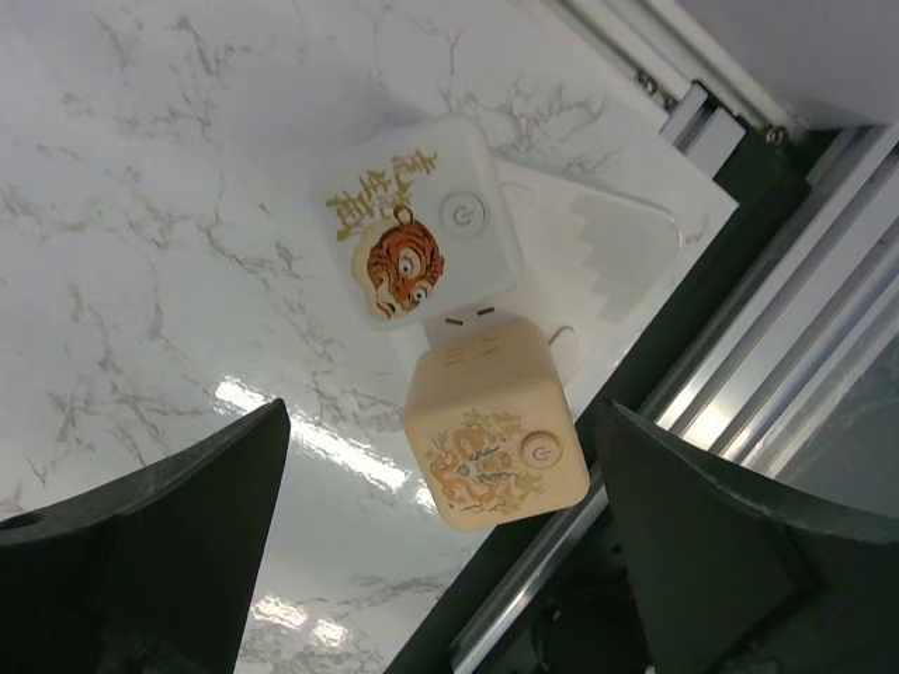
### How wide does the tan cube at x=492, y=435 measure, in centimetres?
5.5 cm

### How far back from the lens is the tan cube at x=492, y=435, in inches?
7.4 in

